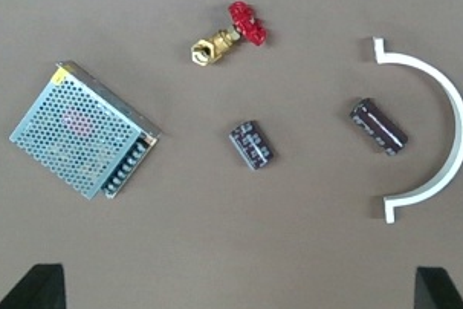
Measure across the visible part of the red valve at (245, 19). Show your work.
True size ≈ 4.9 cm
Edge pixels: (230, 4), (264, 39)
Size in pixels = √((264 − 230)² + (39 − 4)²) = 49 px
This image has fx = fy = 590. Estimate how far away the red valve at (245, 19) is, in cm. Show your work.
Distance from the camera = focal length × true size / size in pixels = 590 × 4.9 / 49 = 59.0 cm
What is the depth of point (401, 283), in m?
0.665
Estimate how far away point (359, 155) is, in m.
0.650
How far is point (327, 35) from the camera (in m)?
0.636
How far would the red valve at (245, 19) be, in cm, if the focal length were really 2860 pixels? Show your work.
Distance from the camera = focal length × true size / size in pixels = 2860 × 4.9 / 49 = 286.0 cm
